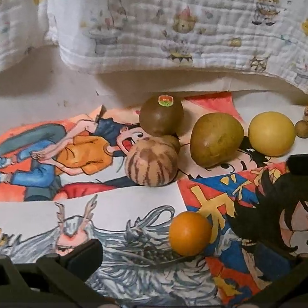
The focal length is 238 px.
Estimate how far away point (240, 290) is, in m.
0.17
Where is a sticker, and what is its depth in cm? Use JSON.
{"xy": [165, 101], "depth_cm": 27.6}
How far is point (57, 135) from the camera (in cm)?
29.0
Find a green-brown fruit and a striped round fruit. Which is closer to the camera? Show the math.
Green-brown fruit: at (216, 144), depth ≈ 23.8 cm
Striped round fruit: at (151, 162), depth ≈ 21.6 cm
Comparison: 21.6 < 23.8
Closer to the camera: striped round fruit
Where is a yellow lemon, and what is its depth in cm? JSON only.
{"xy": [271, 134], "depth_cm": 26.0}
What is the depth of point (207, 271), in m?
0.18
